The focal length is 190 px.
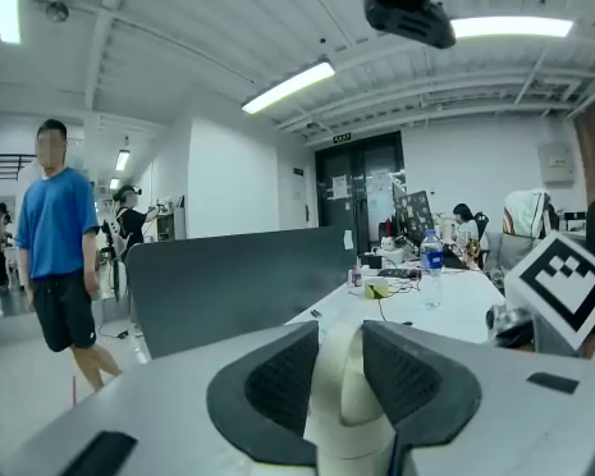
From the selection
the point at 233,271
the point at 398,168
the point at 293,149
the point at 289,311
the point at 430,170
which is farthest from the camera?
the point at 293,149

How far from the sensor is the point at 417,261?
1.000 meters

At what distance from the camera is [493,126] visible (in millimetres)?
1750

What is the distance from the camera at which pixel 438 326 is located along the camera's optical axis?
0.359 metres

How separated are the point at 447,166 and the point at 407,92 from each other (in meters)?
1.383

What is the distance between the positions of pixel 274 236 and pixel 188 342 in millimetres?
269

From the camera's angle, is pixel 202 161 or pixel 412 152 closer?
pixel 202 161

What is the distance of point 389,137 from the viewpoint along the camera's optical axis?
3.003m

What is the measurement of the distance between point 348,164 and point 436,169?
5.674ft

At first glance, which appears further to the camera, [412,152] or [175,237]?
[412,152]

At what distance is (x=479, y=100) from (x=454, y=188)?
148.2 cm

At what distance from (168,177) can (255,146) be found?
51.57 inches

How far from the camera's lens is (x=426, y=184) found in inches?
104.17

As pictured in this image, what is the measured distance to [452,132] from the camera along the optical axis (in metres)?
2.219

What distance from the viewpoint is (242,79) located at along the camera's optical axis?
1993mm

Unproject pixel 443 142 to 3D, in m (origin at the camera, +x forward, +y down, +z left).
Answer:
(2.349, -1.576, -2.321)

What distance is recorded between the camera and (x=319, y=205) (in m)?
4.216

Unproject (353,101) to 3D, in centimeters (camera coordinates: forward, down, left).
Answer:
(228.5, -195.1, -72.9)

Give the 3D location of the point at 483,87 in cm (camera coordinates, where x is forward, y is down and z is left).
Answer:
(141.0, -209.7, -242.9)

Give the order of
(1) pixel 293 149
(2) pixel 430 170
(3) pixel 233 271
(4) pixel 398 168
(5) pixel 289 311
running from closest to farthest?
(3) pixel 233 271, (5) pixel 289 311, (2) pixel 430 170, (4) pixel 398 168, (1) pixel 293 149

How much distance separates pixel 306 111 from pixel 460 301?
2973mm

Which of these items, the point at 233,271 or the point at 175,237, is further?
the point at 175,237

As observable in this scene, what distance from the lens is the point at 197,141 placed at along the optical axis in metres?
2.073
